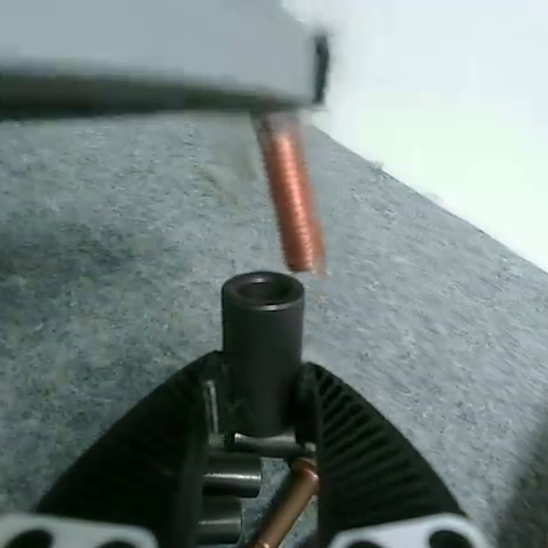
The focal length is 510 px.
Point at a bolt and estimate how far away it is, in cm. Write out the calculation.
Position in the image: (287, 497)
Opposite edges: (273, 500), (299, 514)
Apparent span = √((299 - 273)² + (514 - 500)²) = 30 px
True span ≈ 1.2 cm
Depth = focal length × true span / apparent span = 510 × 1.2 / 30 = 20.4 cm
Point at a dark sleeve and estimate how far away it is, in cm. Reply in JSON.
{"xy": [262, 331], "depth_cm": 11.6}
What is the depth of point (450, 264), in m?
0.407
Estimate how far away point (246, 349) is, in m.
0.118
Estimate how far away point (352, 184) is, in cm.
46.4
